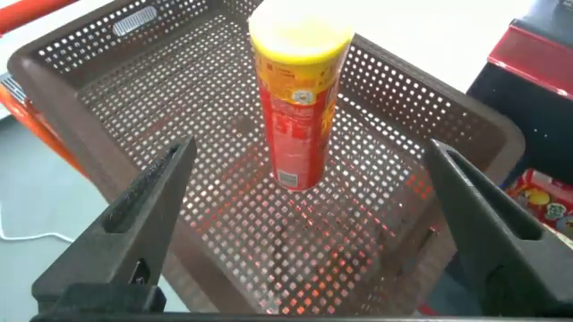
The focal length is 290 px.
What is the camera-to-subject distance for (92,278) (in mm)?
66

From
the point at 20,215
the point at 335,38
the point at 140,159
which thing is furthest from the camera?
the point at 20,215

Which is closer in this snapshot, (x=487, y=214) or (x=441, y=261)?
(x=487, y=214)

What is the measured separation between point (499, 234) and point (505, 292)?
0.049ft

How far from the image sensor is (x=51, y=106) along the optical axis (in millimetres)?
321

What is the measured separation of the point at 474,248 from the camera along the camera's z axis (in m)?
0.09

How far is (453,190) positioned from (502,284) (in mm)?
35

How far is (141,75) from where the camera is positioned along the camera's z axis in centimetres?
43.9

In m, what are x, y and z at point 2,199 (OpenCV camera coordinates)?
(-1.228, 0.153, 1.250)

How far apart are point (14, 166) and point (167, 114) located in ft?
4.58

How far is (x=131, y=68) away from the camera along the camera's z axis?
1.459 feet

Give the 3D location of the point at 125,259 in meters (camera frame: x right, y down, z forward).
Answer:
(-0.040, 0.024, 0.072)

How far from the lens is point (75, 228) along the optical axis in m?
1.18

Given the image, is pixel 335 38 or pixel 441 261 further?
pixel 441 261

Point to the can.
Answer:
(300, 98)

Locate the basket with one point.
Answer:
(430, 89)

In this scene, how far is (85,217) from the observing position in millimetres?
1196

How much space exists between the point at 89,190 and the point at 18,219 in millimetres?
303

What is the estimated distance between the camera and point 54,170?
1.29 metres
